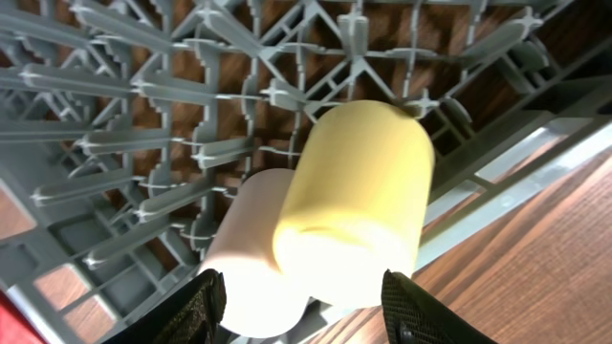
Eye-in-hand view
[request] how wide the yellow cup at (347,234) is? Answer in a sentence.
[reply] Side to side, the width of the yellow cup at (347,234) is about 6.4 cm.
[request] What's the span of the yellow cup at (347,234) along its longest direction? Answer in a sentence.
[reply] In real life, the yellow cup at (347,234) is about 10.6 cm long.
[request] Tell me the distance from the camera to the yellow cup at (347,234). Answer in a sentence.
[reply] The depth of the yellow cup at (347,234) is 12.8 cm.
